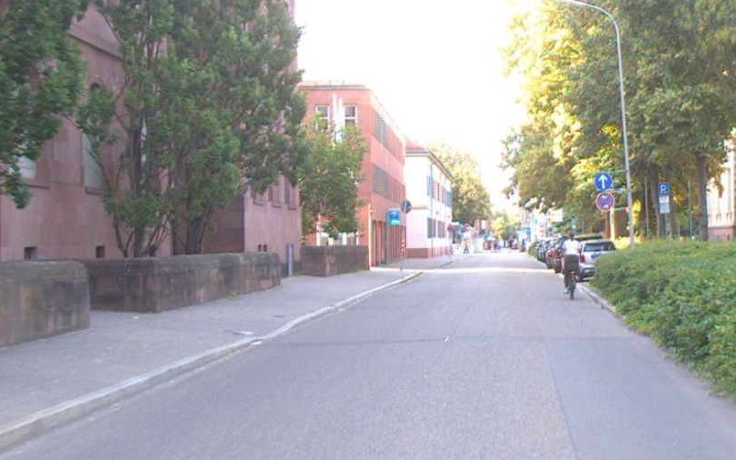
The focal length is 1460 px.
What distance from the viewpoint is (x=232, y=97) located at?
36.5 metres

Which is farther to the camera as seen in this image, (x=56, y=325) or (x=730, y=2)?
(x=730, y=2)

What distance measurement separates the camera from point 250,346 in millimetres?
23100

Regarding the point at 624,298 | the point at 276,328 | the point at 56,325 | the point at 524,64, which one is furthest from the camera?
the point at 524,64

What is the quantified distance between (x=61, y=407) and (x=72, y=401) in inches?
20.3

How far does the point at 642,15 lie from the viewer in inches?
1213

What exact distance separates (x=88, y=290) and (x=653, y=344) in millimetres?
9122

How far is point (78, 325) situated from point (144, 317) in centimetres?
456

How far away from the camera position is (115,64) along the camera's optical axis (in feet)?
122

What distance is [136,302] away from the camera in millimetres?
28818

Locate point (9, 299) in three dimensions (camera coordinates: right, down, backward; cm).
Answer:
(-481, 89, -2043)

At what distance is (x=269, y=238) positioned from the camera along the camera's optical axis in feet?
155

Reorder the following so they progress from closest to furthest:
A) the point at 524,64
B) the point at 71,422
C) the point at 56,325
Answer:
the point at 71,422 < the point at 56,325 < the point at 524,64

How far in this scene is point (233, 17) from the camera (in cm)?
3630

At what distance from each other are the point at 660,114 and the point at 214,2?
55.8ft

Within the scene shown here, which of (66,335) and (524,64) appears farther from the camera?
(524,64)

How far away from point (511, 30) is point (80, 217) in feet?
124

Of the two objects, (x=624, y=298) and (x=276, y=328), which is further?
(x=624, y=298)

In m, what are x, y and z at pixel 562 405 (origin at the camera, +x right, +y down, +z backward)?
(1.86, 1.60, -13.84)

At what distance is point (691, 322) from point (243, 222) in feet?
90.9

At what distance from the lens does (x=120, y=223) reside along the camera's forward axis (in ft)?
107

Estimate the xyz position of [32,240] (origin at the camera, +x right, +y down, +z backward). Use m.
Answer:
(-6.76, 0.20, -30.69)

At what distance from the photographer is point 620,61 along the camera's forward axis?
5501 centimetres
